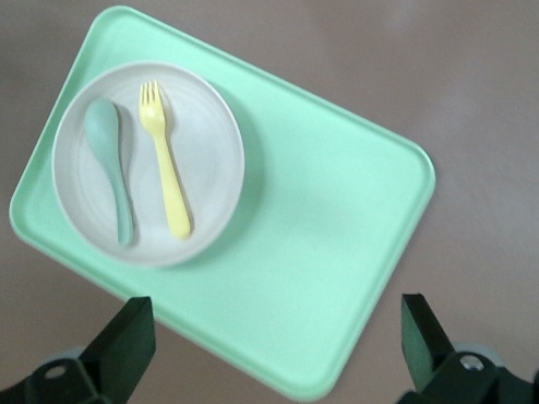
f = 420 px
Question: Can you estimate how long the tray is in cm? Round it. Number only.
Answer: 38

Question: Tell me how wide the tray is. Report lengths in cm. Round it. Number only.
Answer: 27

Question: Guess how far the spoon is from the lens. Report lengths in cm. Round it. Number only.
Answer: 40

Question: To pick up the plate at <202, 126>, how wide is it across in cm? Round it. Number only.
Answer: 19

